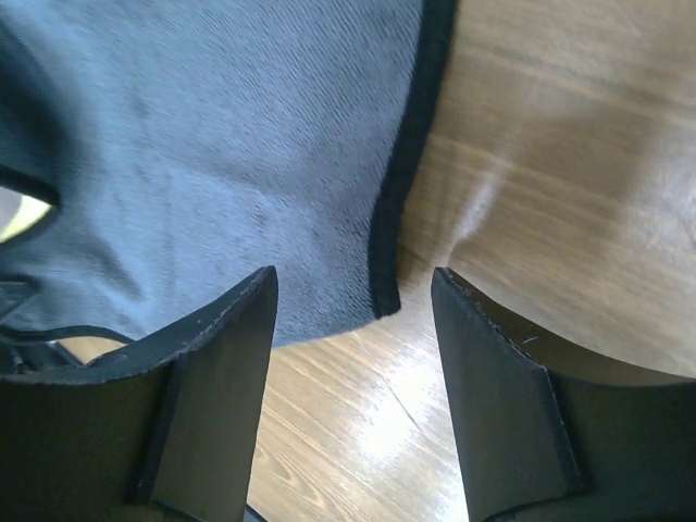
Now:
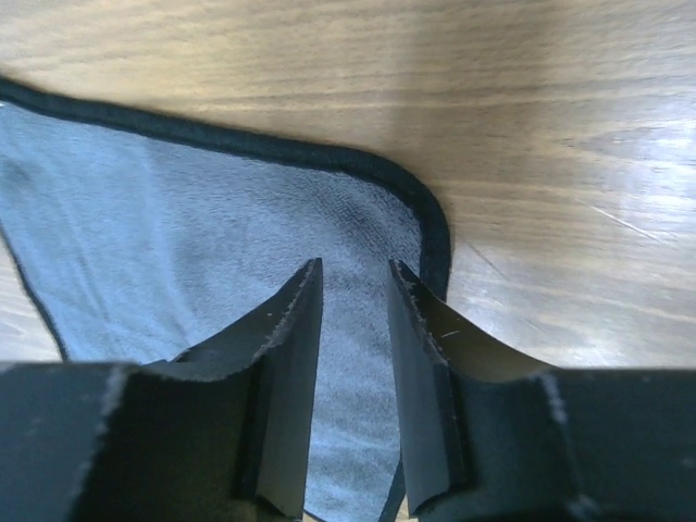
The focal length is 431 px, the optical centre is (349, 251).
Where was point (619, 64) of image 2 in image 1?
out of view
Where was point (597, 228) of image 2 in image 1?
out of view
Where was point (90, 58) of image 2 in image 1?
out of view
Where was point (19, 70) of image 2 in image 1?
out of view
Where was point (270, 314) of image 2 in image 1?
on the gripper
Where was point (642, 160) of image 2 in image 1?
out of view
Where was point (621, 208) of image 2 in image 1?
out of view
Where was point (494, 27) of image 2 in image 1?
out of view
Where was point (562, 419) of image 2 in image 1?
on the gripper
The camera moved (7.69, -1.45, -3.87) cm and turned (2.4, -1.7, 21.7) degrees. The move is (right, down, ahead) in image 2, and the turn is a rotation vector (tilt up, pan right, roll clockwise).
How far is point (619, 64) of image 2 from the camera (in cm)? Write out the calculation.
In image 1: out of view, so can't triangulate
Depth by eye ≈ 12.7 cm
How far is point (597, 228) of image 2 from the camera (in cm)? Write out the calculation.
In image 1: out of view, so can't triangulate
Depth by eye ≈ 14.8 cm
